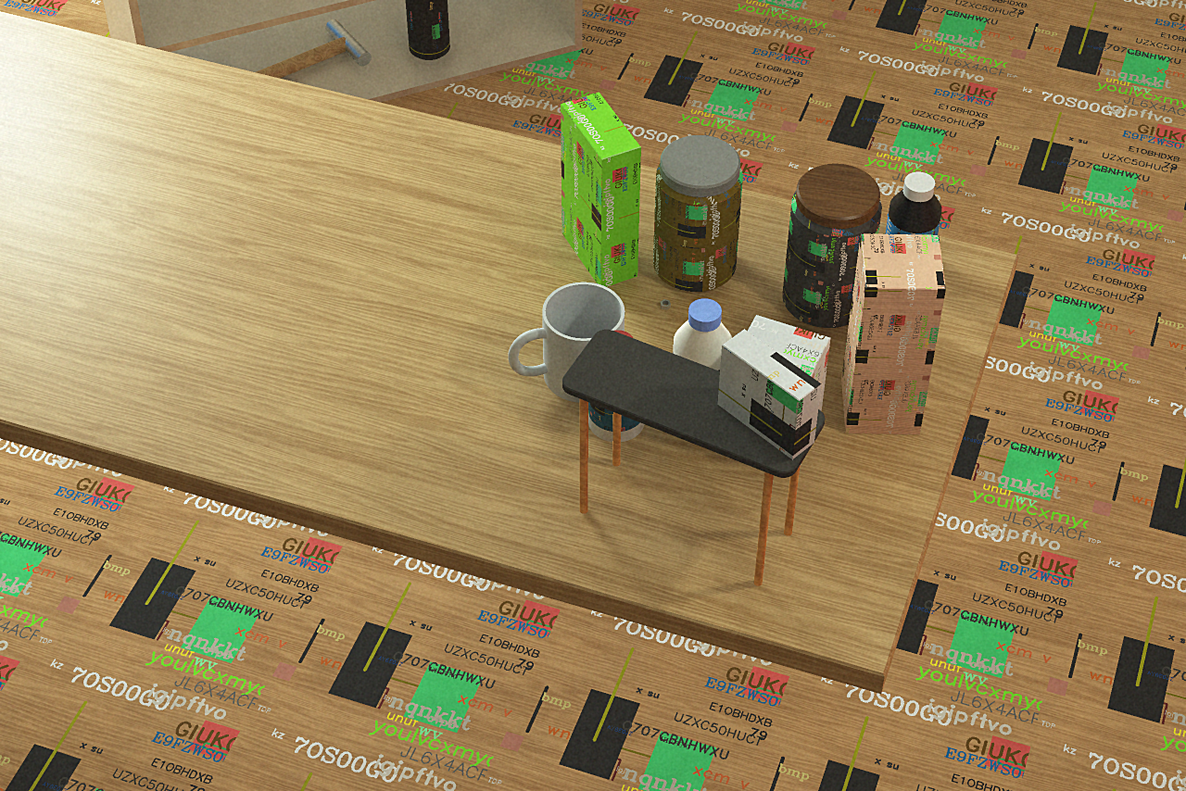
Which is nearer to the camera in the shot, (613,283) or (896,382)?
(896,382)

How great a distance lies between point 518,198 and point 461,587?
79.2 cm

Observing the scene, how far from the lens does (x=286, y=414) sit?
2020mm

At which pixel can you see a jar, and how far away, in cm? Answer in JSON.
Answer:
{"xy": [827, 242], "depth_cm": 200.8}

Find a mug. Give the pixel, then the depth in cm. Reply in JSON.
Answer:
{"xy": [565, 322], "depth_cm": 205.1}

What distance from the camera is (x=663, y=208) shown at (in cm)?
206.7

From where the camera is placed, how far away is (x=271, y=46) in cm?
362.0

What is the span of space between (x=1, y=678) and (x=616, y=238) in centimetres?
115.9

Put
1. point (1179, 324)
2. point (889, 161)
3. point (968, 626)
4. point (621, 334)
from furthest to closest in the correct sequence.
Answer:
point (889, 161)
point (1179, 324)
point (968, 626)
point (621, 334)

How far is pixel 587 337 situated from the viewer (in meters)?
2.072

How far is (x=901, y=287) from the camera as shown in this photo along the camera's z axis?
186.3cm

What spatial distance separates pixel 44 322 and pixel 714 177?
26.75 inches

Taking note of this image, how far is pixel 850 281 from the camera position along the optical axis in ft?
6.721

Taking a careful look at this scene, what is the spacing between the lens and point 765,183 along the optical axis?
341.0 centimetres

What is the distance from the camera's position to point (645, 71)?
3.600 metres

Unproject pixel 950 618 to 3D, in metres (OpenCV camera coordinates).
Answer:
(0.477, 0.298, 2.828)

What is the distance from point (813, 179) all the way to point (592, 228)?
228mm

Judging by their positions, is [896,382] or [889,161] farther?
[889,161]

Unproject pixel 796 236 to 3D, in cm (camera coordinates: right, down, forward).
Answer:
(19.5, -15.3, 203.3)
